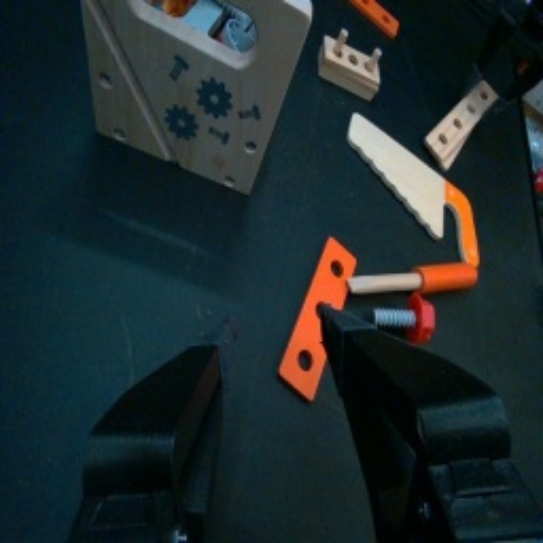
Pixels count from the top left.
I'm checking: the red-headed bolt at column 408, row 319 further than 20 inches from the camera? Reply YES or NO.
Answer: NO
Is it the spot at column 9, row 219 or the orange handle at column 461, row 219 that's farther from the camera?
Answer: the orange handle at column 461, row 219
Looking at this photo, would you say the spot at column 244, row 143 is nearer to the camera than the spot at column 368, row 32? Reply YES or NO.
Answer: YES
What's the length of the vector from the spot at column 9, row 219 to the red-headed bolt at column 408, row 319 in inches? A rough figure will do. Write numbers in words.
Answer: twelve inches
